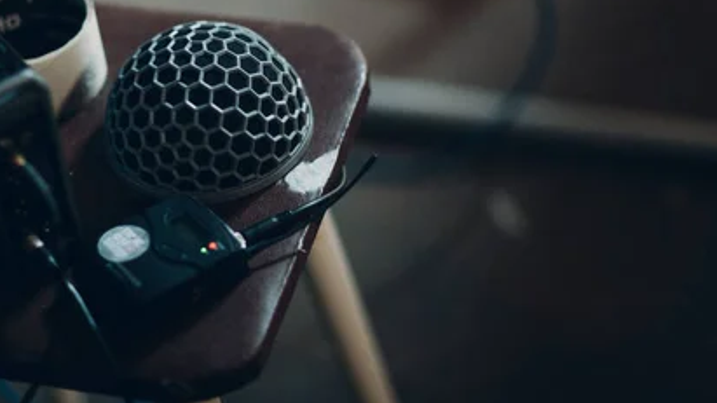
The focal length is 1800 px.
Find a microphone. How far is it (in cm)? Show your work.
Pixel: (206, 114)
Edge pixels: (107, 124), (309, 103)
Span in pixels = √((309 - 107)² + (124 - 103)²) = 203 px
True span ≈ 10.9 cm
Depth = focal length × true span / span in pixels = 1800 × 10.9 / 203 = 96.7 cm
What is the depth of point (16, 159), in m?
0.889
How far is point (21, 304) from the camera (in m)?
0.934
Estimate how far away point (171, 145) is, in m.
0.953
